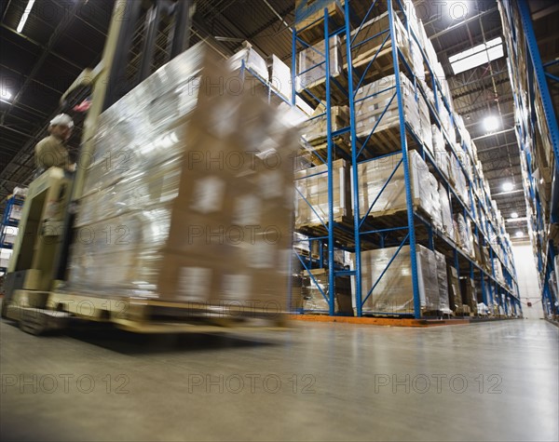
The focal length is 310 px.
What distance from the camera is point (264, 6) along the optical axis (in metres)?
8.48

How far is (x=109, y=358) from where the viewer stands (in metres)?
1.09

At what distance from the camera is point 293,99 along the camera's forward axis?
6148 millimetres

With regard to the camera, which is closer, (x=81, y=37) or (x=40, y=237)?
(x=40, y=237)

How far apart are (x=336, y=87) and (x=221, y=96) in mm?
4720

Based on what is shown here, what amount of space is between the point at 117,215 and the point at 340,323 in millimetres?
3352

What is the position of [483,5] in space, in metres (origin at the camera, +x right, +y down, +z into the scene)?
(5.98, -6.35, 9.05)

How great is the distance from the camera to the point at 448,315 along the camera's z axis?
581 centimetres

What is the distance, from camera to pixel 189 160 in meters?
1.44

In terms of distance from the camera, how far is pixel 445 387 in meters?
0.84

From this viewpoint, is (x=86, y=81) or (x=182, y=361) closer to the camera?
(x=182, y=361)

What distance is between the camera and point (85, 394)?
2.30ft

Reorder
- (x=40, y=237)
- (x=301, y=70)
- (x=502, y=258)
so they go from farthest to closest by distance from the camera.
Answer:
(x=502, y=258)
(x=301, y=70)
(x=40, y=237)

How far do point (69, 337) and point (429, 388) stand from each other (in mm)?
1679

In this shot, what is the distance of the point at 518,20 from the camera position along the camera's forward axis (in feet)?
9.12

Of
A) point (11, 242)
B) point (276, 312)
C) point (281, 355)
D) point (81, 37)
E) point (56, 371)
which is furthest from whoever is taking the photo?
point (11, 242)

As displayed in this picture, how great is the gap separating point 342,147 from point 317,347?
4.63 metres

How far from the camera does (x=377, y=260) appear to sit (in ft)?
14.5

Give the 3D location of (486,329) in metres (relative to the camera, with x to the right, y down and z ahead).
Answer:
(2.62, 1.38, 3.90)

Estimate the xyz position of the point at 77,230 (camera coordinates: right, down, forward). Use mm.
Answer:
(-1267, 59, 1934)

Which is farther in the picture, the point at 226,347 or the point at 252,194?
the point at 252,194

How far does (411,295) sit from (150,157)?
147 inches

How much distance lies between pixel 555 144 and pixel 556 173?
660mm
